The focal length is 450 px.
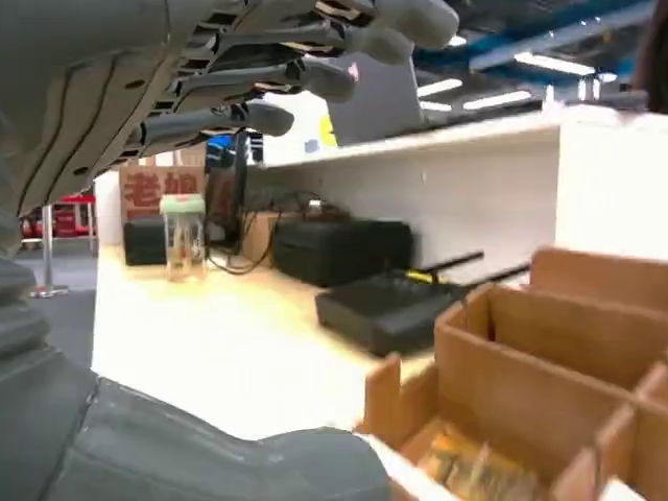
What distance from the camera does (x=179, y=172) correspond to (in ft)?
3.775

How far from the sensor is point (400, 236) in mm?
777

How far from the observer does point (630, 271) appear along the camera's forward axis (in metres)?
0.205

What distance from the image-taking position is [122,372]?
0.415m

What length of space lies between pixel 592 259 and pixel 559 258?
1.8 cm

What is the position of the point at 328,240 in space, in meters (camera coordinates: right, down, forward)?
(-0.008, -0.016, 0.714)

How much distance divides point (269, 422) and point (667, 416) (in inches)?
9.95

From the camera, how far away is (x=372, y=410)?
21.1cm

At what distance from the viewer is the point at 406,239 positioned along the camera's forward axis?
781 mm

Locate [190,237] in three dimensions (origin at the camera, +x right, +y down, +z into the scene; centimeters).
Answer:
(-25.6, -2.3, 81.0)

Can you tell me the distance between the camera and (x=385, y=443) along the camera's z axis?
0.214 meters

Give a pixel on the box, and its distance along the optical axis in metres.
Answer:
[548,375], 0.174 metres

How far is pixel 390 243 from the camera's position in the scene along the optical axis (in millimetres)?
768
